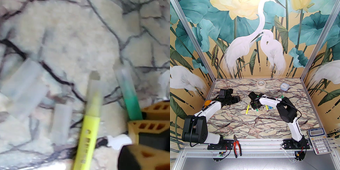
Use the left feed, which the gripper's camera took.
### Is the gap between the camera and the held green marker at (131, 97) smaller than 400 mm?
yes

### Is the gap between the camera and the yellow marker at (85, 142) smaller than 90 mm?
no

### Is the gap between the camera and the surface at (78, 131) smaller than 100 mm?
no

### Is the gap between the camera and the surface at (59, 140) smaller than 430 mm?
yes

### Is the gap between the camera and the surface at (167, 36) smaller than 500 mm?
yes

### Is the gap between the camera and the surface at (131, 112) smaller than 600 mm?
yes

